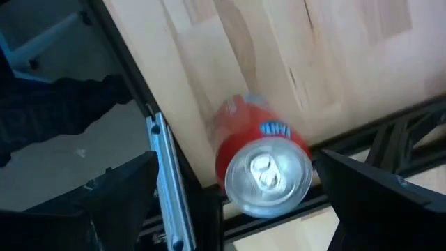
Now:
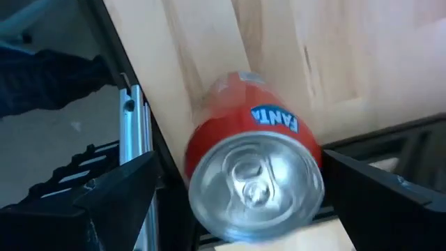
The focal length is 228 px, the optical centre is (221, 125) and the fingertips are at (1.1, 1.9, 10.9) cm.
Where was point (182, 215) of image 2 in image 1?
[206, 214]
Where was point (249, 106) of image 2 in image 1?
[257, 122]
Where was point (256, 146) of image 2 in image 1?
[265, 148]
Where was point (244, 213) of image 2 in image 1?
[261, 195]
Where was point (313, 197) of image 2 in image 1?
[306, 180]
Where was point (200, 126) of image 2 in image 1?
[224, 140]
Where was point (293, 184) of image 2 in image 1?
[292, 172]
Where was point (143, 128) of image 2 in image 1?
[169, 146]
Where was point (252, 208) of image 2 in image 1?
[266, 191]
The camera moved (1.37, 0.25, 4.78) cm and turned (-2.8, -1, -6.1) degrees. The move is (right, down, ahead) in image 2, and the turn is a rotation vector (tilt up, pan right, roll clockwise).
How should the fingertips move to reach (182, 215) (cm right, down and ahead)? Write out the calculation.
Match in image 1: (206, 214)
Lens distortion: small
Without the rotation = (206, 214) rotated by (2.8, 1, 6.1) degrees = (202, 199)
Parallax in x = 202 - 182 = 20 px
Pixels from centre = 202 - 221 = -19 px
Depth = (focal length * move right - pixels from centre * move ahead) / parallax = (228 * 1.37 - (-19) * 4.78) / 20 = (312.36 - (-90.82)) / 20 = 403.18 / 20 = 20.2 cm
Right of the camera = (x - centre x) * depth / focal length = (182 - 221) * 20.2 / 228 = -3.5 cm
Down from the camera = (y - centre y) * depth / focal length = (215 - 125) * 20.2 / 228 = 8.0 cm
From the fingertips = (right, down, depth) - fingertips = (-3.5, 8.0, 20.2) - (1.1, 1.9, 10.9) = (-4.6, 6.1, 9.3) cm
Would the fingertips close on that exact spot? no
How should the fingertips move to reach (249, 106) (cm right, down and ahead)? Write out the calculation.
Match in image 1: (257, 122)
Lens distortion: small, but the shift is too small to rely on once the turn is undone
Estimated depth ~ 9.8 cm
Right of the camera = (x - centre x) * depth / focal length = (249 - 221) * 9.8 / 228 = 1.2 cm
Down from the camera = (y - centre y) * depth / focal length = (106 - 125) * 9.8 / 228 = -0.8 cm
From the fingertips = (right, down, depth) - fingertips = (1.2, -0.8, 9.8) - (1.1, 1.9, 10.9) = (0.1, -2.7, -1.1) cm
Would the fingertips close on that exact spot? no
